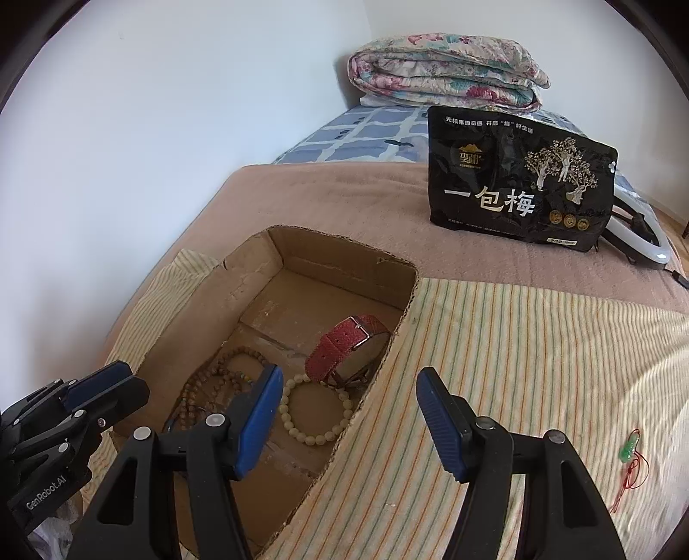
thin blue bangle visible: False
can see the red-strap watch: True
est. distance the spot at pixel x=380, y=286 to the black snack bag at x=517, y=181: 19.7 centimetres
